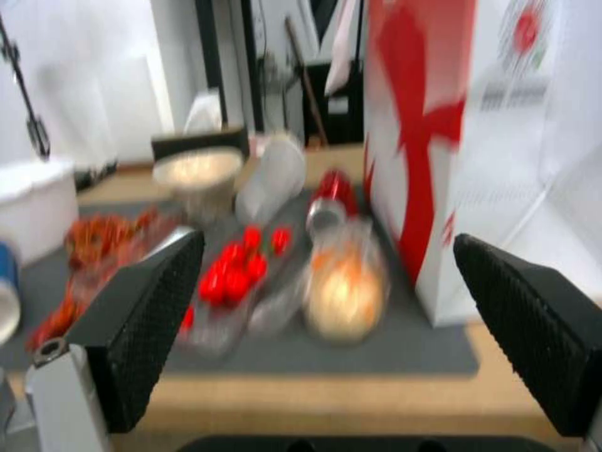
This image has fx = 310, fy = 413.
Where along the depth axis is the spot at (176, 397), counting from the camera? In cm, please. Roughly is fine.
About 27cm
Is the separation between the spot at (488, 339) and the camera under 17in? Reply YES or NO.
YES
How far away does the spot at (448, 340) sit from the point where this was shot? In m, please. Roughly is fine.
About 0.28m
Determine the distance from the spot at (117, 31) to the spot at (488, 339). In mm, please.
About 964mm
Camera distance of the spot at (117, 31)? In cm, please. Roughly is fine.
About 80cm
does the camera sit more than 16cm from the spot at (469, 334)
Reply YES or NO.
YES
